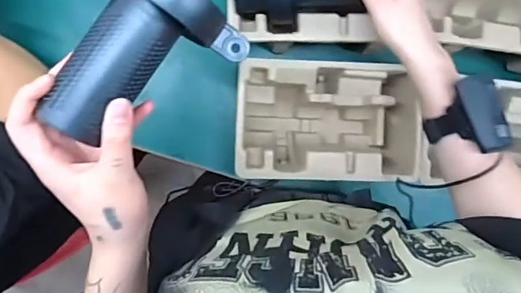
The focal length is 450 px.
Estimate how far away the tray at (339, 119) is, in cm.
60.0
